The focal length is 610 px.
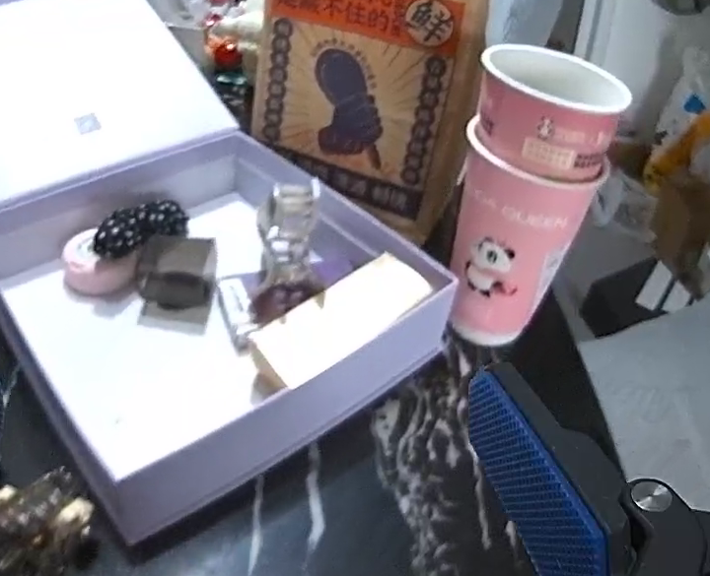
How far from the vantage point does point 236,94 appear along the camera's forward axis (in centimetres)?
63.3

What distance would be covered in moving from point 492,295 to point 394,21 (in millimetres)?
186

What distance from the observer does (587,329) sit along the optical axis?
4.726ft

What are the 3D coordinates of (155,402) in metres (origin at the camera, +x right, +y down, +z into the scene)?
(-0.110, 0.067, 0.326)

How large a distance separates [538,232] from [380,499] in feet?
0.542

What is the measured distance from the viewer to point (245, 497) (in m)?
0.295

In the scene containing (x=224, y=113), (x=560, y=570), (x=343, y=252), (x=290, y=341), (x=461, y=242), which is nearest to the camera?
(x=560, y=570)

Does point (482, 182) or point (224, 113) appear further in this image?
point (224, 113)

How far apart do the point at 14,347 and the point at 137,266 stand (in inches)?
4.03

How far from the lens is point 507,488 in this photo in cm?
11.0

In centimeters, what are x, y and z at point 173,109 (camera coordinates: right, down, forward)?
(-13.8, -13.7, 43.7)

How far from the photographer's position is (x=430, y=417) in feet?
1.153

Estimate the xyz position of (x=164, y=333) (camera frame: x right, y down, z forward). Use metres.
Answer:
(-0.117, 0.030, 0.364)

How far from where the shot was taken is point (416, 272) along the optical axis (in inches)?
14.74

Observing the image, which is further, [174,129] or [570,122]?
[174,129]

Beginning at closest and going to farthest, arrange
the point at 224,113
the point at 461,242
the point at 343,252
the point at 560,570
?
the point at 560,570 → the point at 461,242 → the point at 343,252 → the point at 224,113

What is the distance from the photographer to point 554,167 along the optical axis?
30.2cm

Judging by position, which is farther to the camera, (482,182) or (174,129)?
(174,129)

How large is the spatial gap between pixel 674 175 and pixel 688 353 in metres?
1.307

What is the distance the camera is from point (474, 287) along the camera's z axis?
37.1 centimetres

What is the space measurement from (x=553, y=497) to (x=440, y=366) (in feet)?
0.948

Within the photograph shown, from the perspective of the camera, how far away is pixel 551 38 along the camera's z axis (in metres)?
2.123

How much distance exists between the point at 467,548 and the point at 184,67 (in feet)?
1.350
